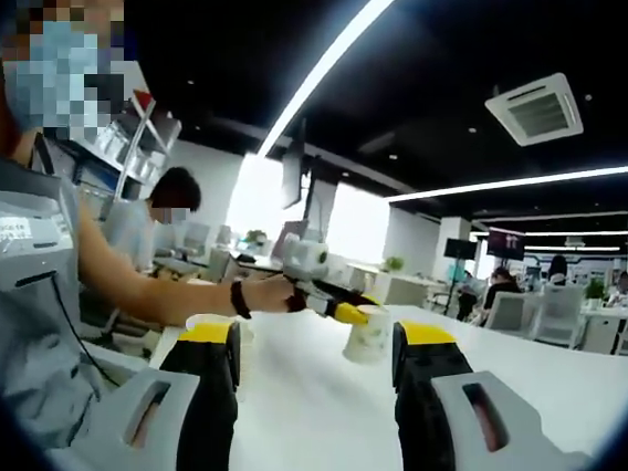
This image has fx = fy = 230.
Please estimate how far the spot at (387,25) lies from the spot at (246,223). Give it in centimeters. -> 449.5
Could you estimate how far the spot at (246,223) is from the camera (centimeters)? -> 498.5
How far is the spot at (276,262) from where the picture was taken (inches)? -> 47.1
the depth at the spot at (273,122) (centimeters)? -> 365.2
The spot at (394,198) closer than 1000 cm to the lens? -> Yes
